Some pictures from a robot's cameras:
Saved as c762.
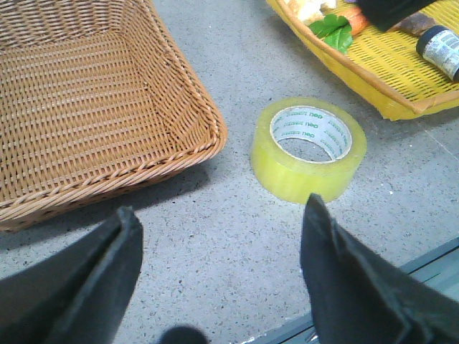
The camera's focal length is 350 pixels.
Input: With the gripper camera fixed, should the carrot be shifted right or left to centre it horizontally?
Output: Left.
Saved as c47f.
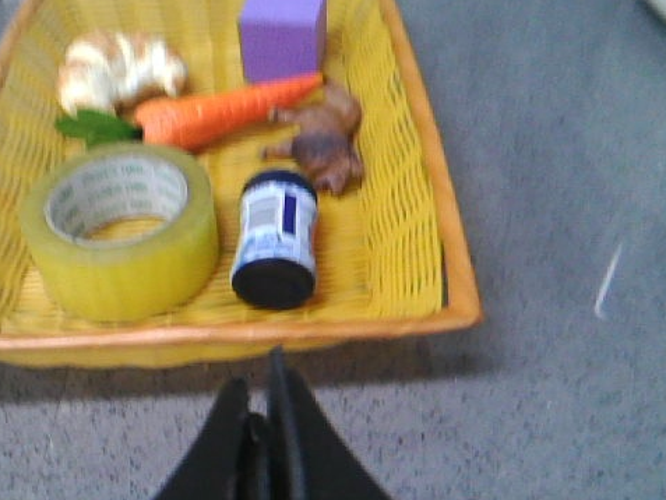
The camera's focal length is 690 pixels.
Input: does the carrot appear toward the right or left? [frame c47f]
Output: Left.
